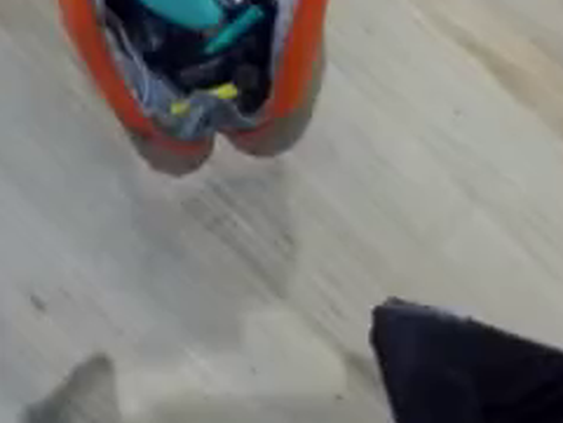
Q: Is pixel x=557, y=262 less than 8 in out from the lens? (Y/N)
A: N
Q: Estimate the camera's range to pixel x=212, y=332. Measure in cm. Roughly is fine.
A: I'd say 36 cm.
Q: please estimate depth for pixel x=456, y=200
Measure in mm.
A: It's about 385 mm away.
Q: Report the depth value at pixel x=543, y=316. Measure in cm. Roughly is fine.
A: The camera is 38 cm from pixel x=543, y=316.
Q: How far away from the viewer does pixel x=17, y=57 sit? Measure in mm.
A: The camera is 374 mm from pixel x=17, y=57.
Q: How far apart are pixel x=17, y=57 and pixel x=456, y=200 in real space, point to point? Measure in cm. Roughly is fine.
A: Looks like 20 cm.
